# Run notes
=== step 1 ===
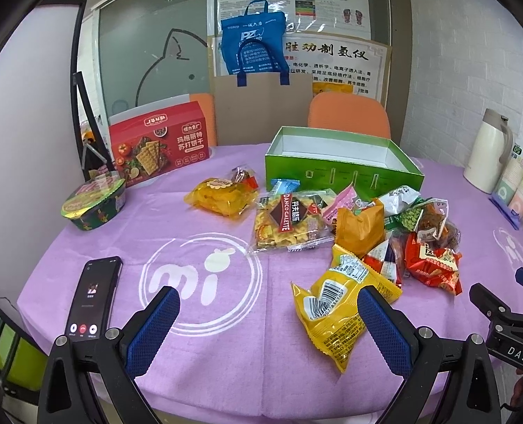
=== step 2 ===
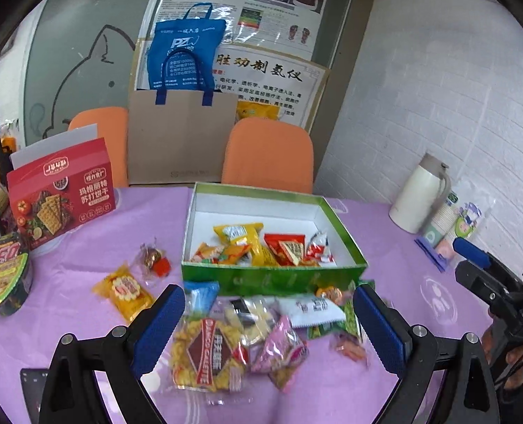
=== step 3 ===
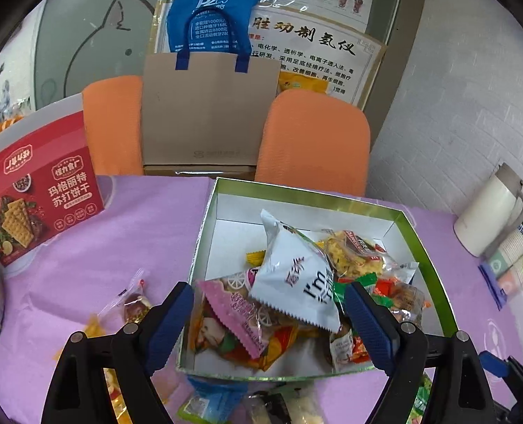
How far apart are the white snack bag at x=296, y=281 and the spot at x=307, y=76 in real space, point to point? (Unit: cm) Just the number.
87.9
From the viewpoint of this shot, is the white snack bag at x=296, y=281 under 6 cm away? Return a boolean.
False
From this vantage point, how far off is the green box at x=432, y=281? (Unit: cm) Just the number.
19.4
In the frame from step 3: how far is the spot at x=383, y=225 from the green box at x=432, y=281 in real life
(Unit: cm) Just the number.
12.2
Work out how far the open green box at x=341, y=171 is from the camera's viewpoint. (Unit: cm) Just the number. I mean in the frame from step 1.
31.8
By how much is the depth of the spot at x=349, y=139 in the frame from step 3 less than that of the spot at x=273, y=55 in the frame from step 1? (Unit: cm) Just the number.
16.0
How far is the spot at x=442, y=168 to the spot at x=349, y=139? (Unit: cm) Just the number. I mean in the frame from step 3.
37.2
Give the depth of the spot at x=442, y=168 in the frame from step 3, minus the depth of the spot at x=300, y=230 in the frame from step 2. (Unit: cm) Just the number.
8.9
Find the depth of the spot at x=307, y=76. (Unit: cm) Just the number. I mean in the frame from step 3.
74.4
